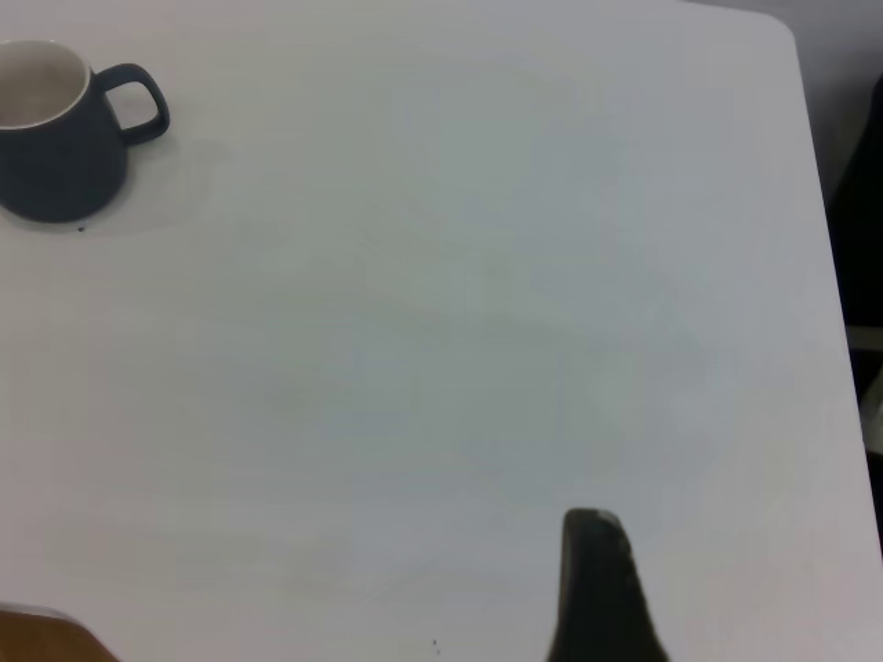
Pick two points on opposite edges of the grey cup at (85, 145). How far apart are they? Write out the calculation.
Physical span ≈ 10.0 cm
Opposite edges: (85, 62), (85, 217)
Span in the image = 217 − 62 = 155 px
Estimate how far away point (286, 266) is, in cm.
55.5
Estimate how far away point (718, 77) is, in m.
0.677
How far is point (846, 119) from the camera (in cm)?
87.2
